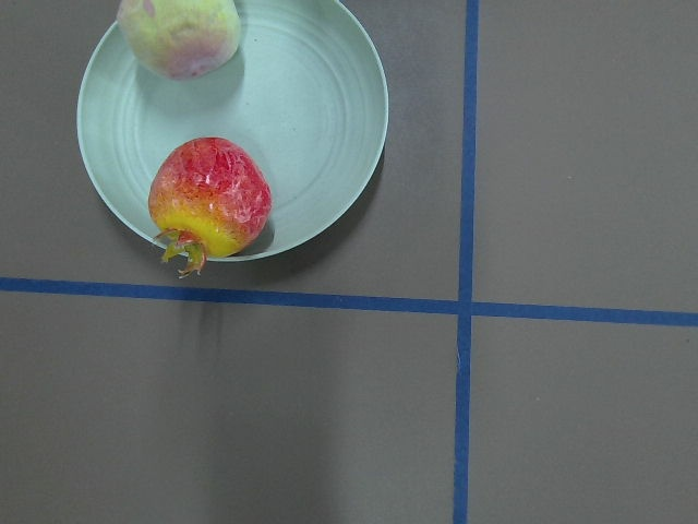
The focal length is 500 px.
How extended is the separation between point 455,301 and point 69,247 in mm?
297

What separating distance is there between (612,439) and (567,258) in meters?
0.134

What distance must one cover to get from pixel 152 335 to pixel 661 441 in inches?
14.98

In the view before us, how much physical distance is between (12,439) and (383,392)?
27.5cm

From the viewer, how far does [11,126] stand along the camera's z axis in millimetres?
399

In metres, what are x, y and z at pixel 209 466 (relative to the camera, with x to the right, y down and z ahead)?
(-0.101, 0.149, 0.364)

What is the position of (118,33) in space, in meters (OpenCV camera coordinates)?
(-0.172, -0.169, 0.373)

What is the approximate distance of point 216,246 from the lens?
12.74 inches

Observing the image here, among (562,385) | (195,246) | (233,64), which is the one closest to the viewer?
(195,246)

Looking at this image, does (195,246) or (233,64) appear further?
(233,64)

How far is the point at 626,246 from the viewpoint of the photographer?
379 mm

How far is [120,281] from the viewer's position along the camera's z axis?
0.382 meters

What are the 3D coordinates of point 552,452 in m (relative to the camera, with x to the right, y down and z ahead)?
(0.146, 0.138, 0.361)

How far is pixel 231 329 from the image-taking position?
376 mm

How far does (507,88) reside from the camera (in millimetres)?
396

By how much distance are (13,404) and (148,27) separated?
287mm

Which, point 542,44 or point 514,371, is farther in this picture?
point 542,44

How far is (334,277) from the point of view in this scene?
38.0 centimetres

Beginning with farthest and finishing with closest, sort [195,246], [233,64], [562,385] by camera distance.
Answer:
[233,64]
[562,385]
[195,246]

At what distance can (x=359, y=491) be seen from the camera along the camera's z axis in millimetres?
360

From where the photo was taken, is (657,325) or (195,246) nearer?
(195,246)

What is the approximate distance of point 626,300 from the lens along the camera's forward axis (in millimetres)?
374

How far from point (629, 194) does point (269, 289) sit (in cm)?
28.4
